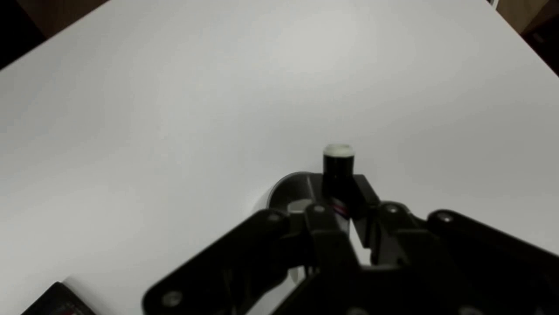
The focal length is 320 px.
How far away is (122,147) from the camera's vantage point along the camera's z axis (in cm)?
41.7

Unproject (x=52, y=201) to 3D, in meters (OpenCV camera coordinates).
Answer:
(-0.275, 0.050, 0.387)

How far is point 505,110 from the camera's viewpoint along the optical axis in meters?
0.593

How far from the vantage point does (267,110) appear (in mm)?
476

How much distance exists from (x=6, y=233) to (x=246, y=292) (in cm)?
40.5

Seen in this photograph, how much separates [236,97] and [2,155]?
11.55 inches

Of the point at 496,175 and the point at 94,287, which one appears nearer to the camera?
the point at 94,287

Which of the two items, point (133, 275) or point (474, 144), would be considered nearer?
point (133, 275)

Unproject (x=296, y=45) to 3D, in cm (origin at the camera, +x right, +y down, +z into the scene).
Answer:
(2.5, -18.0, 50.8)

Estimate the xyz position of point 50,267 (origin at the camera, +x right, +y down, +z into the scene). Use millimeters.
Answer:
(-269, 127, 374)

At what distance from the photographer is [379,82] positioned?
1.756ft

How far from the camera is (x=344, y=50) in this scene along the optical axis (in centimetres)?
52.9

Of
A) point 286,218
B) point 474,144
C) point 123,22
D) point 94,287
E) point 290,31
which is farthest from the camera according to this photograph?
point 474,144

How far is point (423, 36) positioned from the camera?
575mm

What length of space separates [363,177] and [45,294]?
15.43 inches

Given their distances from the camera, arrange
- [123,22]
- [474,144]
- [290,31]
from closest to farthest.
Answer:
[123,22], [290,31], [474,144]

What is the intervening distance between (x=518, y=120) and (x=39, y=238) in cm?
77.5

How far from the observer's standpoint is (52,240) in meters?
0.379

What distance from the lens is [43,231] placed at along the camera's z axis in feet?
1.242

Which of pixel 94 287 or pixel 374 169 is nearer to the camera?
pixel 94 287

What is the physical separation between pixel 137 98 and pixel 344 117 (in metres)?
0.304

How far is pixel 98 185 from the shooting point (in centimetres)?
40.2

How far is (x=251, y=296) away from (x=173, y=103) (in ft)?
1.255
